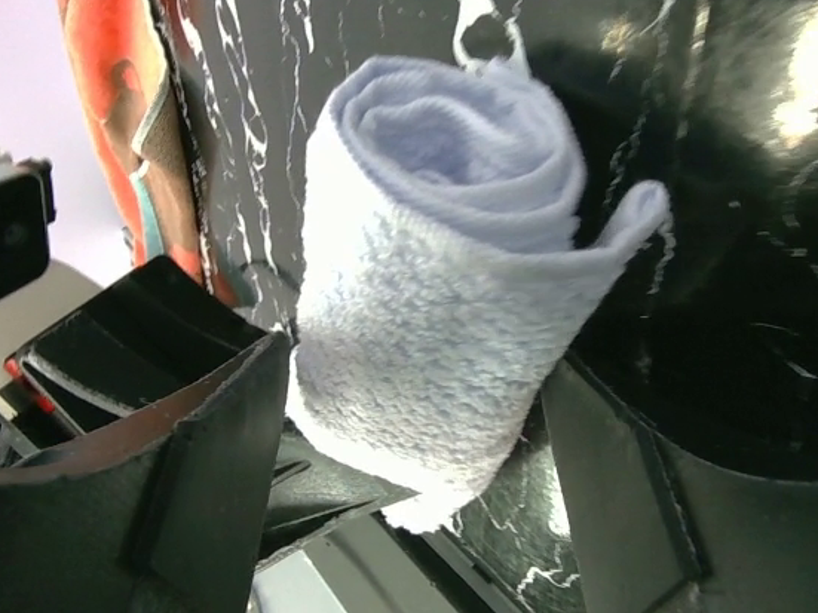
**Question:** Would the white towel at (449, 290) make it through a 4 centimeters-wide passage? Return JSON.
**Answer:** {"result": false}

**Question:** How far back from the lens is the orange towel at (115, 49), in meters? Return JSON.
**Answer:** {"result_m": 0.377}

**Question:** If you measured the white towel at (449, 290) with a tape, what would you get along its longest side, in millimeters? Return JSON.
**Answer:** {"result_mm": 105}

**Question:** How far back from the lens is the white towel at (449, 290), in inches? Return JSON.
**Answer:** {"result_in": 4.3}

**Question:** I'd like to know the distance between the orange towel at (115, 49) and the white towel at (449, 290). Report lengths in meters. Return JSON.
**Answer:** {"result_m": 0.370}

